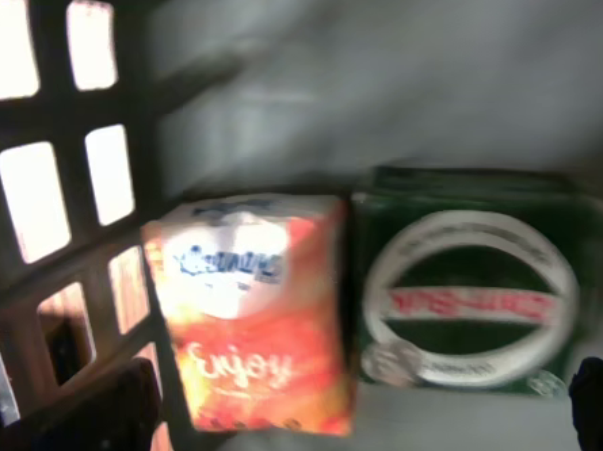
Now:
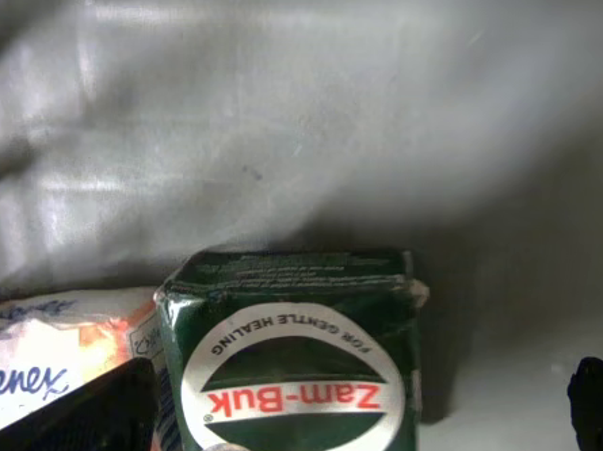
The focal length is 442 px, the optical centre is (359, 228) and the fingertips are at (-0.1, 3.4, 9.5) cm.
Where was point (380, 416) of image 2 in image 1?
[546, 329]
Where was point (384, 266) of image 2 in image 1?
[562, 187]
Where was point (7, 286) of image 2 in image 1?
[201, 187]
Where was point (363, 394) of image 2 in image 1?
[535, 306]
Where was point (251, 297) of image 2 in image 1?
[444, 203]
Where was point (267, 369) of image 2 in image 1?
[449, 273]
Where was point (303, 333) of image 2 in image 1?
[488, 242]
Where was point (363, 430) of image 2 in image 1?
[526, 340]
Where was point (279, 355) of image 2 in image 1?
[462, 261]
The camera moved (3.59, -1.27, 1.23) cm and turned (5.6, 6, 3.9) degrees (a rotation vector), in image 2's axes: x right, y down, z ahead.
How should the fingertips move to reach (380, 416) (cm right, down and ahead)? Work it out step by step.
In image 1: (546, 329)
Lens distortion: small
Corrected for the turn = (546, 329) rotated by (-5.6, -6, -3.9) degrees = (505, 359)
Parallax in x = 505 - 380 = 125 px
Pixels from centre = 505 - 359 = 146 px
Depth = (focal length * move right - pixels from centre * move ahead) / parallax = (442 * 3.59 - 146 * 1.23) / 125 = (1586.78 - 179.58) / 125 = 1407.2 / 125 = 11.3 cm
Right of the camera = (x - centre x) * depth / focal length = (380 - 359) * 11.3 / 442 = 0.5 cm
Down from the camera = (y - centre y) * depth / focal length = (416 - 228) * 11.3 / 442 = 4.8 cm
Offset = (right, down, depth) - fingertips = (0.5, 4.8, 11.3) - (-0.1, 3.4, 9.5) = (0.6, 1.4, 1.8) cm
Between the fingers? no
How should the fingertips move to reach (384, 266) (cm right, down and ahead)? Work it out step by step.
In image 1: (562, 187)
Lens distortion: small
Corrected for the turn = (562, 187) rotated by (-5.6, -6, -3.9) degrees = (506, 220)
Parallax in x = 506 - 384 = 122 px
Pixels from centre = 506 - 359 = 147 px
Depth = (focal length * move right - pixels from centre * move ahead) / parallax = (442 * 3.59 - 147 * 1.23) / 122 = (1586.78 - 180.81) / 122 = 1405.97 / 122 = 11.5 cm
Right of the camera = (x - centre x) * depth / focal length = (384 - 359) * 11.5 / 442 = 0.7 cm
Down from the camera = (y - centre y) * depth / focal length = (266 - 228) * 11.5 / 442 = 1.0 cm
Offset = (right, down, depth) - fingertips = (0.7, 1.0, 11.5) - (-0.1, 3.4, 9.5) = (0.8, -2.4, 2.0) cm
Between the fingers? no
